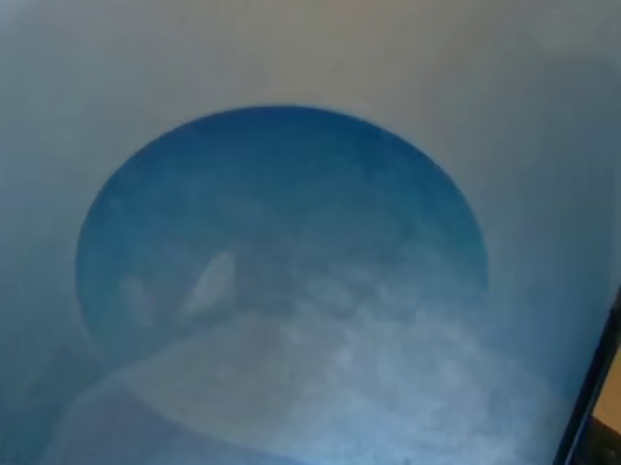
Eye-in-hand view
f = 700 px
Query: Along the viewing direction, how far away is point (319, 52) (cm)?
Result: 6
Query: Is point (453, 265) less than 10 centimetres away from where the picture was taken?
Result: yep
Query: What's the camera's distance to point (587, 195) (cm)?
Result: 7
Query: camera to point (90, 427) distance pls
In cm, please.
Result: 8
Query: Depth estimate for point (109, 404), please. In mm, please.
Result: 82
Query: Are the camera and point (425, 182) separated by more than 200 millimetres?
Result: nope
